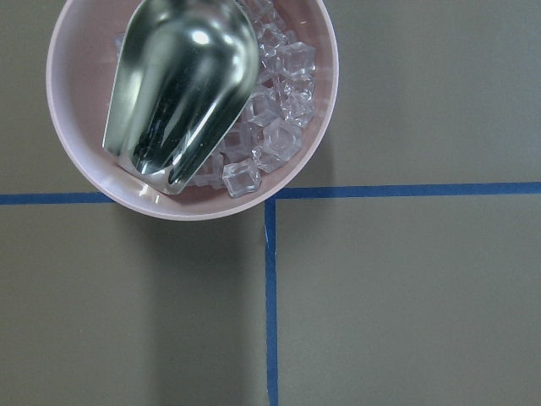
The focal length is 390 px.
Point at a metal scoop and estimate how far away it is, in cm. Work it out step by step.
Pixel: (188, 63)
Edges: (116, 76), (242, 106)
Apparent size = √((242 - 116)² + (106 - 76)²) = 130 px
Actual size ≈ 9.6 cm
Distance = focal length × actual size / apparent size = 390 × 9.6 / 130 = 28.8 cm
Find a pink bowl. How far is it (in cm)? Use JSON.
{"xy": [81, 61], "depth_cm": 29.7}
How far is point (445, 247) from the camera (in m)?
0.350
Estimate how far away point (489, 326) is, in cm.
34.7
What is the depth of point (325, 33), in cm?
26.8
